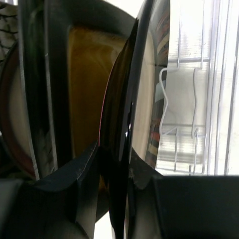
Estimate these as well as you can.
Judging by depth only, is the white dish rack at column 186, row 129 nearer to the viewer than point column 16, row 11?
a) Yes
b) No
b
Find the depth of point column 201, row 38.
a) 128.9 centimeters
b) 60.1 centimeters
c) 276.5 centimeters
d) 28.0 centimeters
d
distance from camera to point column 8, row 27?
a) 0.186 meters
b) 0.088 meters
a
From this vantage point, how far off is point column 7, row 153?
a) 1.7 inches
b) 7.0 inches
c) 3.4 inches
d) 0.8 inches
b
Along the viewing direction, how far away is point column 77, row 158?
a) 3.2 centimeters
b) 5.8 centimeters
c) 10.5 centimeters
c
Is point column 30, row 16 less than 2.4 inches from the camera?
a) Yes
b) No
b
